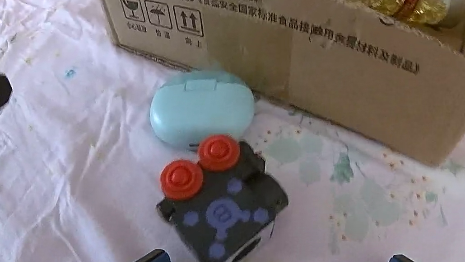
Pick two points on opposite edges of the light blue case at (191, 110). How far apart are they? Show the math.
Real span ≈ 5.8 cm
Edge pixels: (149, 121), (253, 95)
Apparent span = √((253 - 149)² + (121 - 95)²) = 107 px
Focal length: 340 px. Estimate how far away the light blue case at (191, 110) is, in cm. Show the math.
Depth = focal length × real span / apparent span = 340 × 5.8 / 107 = 18.4 cm
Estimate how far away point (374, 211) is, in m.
0.17
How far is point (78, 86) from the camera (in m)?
0.20
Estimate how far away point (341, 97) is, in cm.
16.8
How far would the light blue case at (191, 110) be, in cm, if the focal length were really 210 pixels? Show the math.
Depth = focal length × real span / apparent span = 210 × 5.8 / 107 = 11.4 cm
